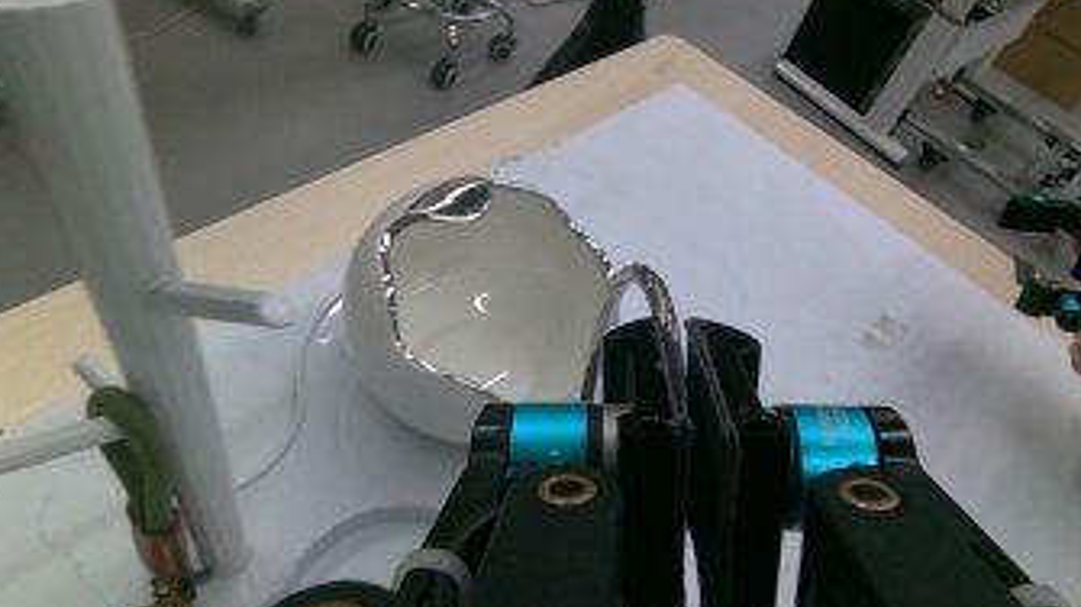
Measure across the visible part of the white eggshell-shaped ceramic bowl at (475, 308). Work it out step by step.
Actual span ≈ 13.6 cm
Edge pixels: (350, 351), (603, 254)
Span in pixels = √((603 - 350)² + (351 - 254)²) = 271 px
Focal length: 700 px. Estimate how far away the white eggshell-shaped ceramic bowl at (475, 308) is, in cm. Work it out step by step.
Depth = focal length · actual span / span in pixels = 700 · 13.6 / 271 = 35.1 cm
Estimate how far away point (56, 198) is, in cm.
14.1
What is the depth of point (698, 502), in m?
0.09
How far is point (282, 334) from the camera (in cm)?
38.4
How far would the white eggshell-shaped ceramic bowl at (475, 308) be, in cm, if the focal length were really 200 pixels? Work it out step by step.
Depth = focal length · actual span / span in pixels = 200 · 13.6 / 271 = 10.0 cm
